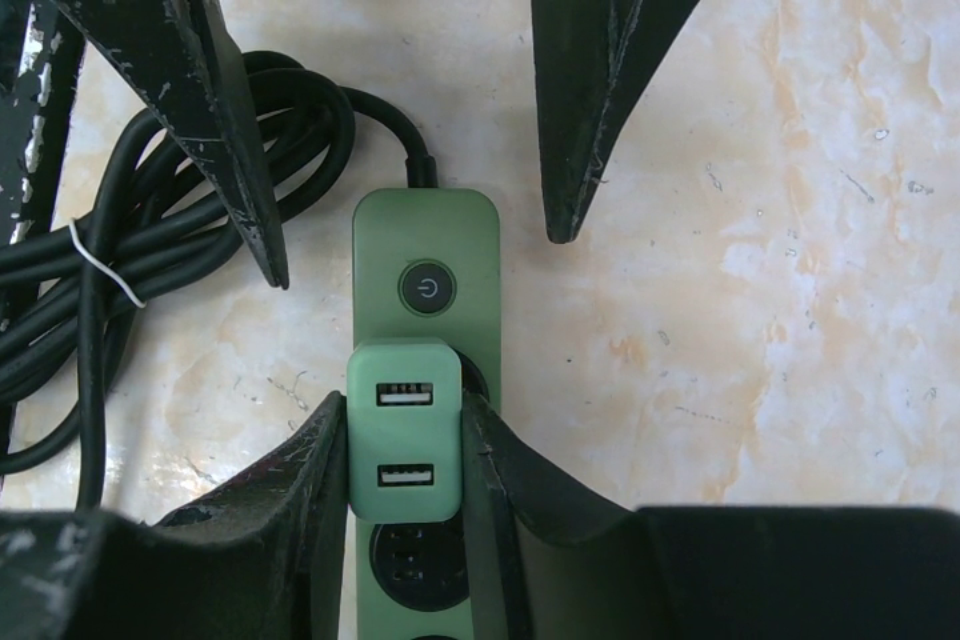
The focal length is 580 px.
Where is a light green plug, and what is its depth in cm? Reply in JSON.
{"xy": [403, 430], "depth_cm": 12.6}
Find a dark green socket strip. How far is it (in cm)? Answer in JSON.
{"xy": [427, 240], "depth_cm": 17.4}
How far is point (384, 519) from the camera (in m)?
0.126
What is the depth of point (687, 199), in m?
0.211
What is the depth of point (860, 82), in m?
0.216
